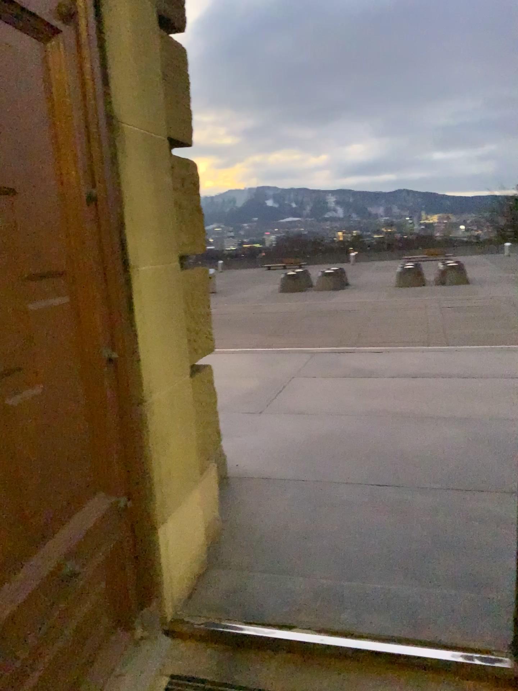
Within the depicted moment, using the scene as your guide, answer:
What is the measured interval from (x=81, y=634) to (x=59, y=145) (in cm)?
142

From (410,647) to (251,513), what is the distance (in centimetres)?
131

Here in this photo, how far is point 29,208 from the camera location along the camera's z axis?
1.50 m

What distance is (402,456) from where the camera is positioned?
393cm

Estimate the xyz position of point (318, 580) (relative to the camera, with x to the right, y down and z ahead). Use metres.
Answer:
(0.27, 1.09, 2.56)

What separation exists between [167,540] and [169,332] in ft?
2.79

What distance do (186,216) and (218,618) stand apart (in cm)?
172

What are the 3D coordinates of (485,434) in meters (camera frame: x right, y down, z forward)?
(1.68, 0.71, 4.23)

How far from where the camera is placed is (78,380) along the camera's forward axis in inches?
67.5

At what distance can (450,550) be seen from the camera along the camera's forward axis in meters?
2.74

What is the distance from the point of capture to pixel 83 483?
1.72 meters

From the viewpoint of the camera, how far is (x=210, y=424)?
2.96 meters

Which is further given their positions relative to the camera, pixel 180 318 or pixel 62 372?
pixel 180 318

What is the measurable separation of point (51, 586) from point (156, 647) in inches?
32.3

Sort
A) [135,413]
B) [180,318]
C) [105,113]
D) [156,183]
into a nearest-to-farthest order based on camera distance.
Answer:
[105,113] → [135,413] → [156,183] → [180,318]

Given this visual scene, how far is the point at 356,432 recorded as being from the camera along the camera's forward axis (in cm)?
445

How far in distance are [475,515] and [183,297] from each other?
1.94 metres

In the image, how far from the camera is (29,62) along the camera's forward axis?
148 centimetres

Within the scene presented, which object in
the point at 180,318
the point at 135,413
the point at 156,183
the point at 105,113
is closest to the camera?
the point at 105,113

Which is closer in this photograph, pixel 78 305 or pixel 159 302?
pixel 78 305

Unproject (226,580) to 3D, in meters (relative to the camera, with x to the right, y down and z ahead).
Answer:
(-0.14, 1.11, 2.62)

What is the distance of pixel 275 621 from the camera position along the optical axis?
2.30m

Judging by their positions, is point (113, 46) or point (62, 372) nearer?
point (62, 372)
